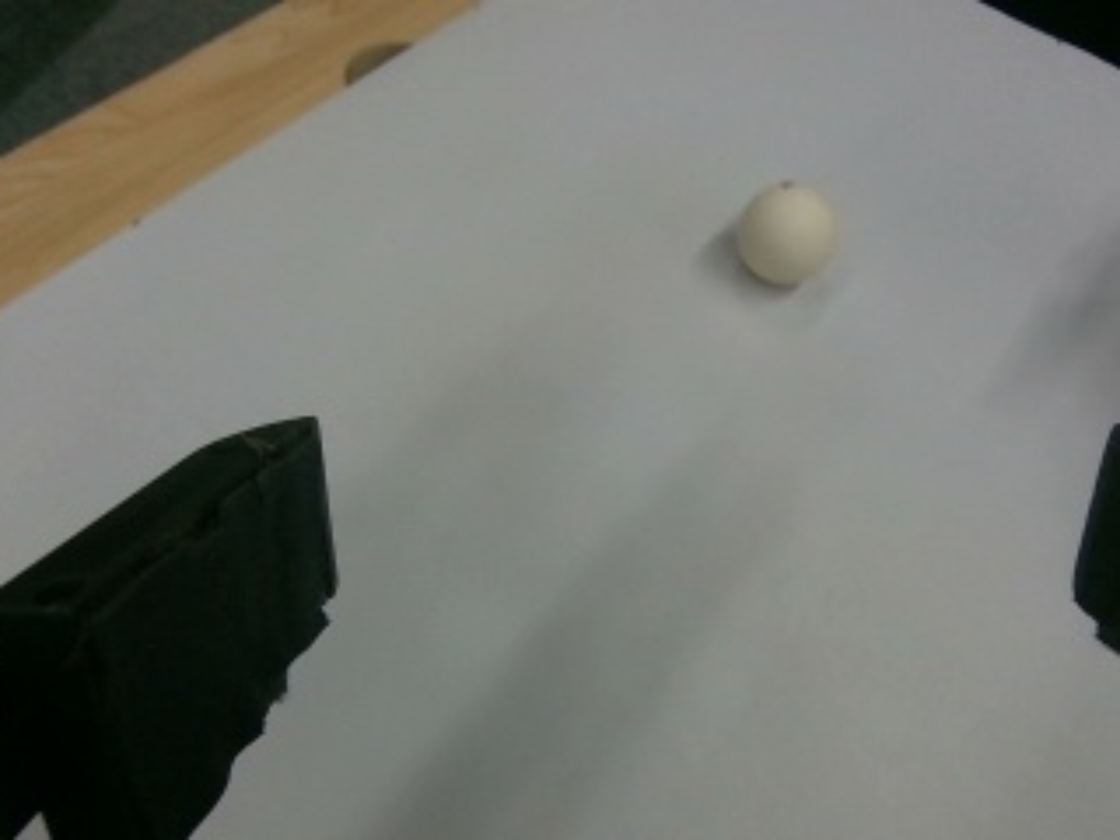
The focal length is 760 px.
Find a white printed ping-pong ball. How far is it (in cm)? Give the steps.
Position in the image: (785, 229)
Opposite edges: (753, 270), (825, 198)
Size in the image = sqrt((825 - 753)**2 + (270 - 198)**2) = 102 px
Actual size ~ 3.9 cm
Distance = focal length * actual size / size in the image = 760 * 3.9 / 102 = 29.1 cm
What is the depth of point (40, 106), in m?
1.171
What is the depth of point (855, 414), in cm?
29.5
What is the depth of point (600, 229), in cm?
32.7
